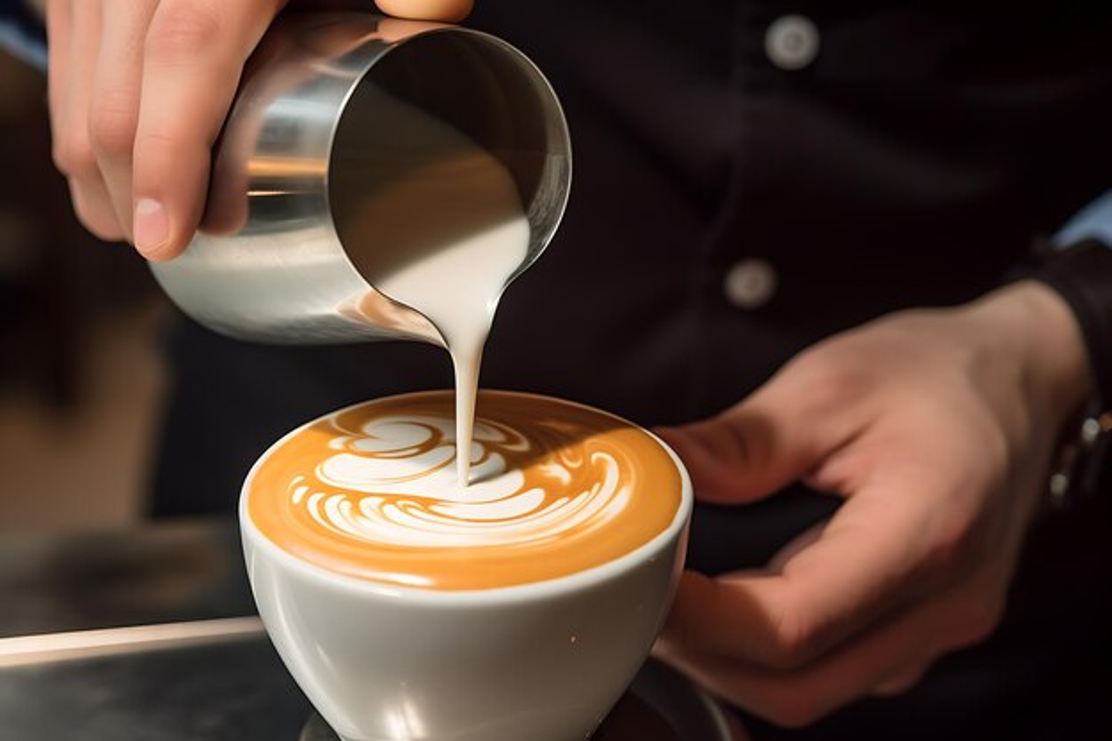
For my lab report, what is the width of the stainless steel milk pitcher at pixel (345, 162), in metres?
0.080
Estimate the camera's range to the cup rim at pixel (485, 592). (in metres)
0.402
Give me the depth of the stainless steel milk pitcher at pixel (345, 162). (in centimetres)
45.1
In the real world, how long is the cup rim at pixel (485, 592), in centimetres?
9.1
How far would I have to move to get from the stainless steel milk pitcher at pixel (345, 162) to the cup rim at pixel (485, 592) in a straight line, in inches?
4.3
